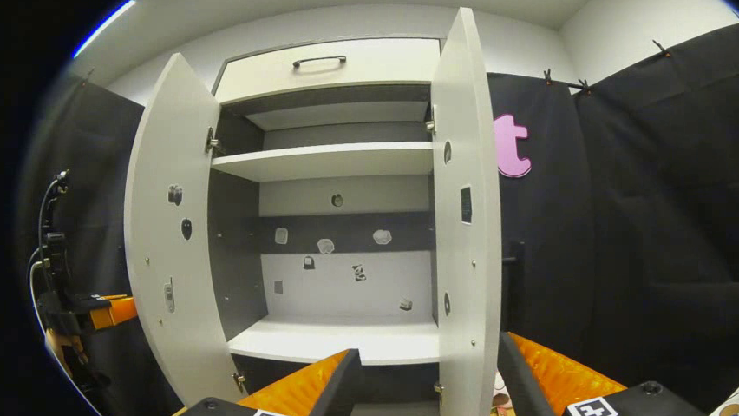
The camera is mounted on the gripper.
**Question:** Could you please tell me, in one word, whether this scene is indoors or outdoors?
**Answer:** Indoors

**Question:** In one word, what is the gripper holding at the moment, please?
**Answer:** Nothing

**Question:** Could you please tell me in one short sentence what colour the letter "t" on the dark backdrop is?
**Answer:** The letter "t" is pink.

**Question:** what is distance between the shoe cabinet located at (334, 172) and the surface at (467, 202)
**Answer:** About 7.5 in apart.

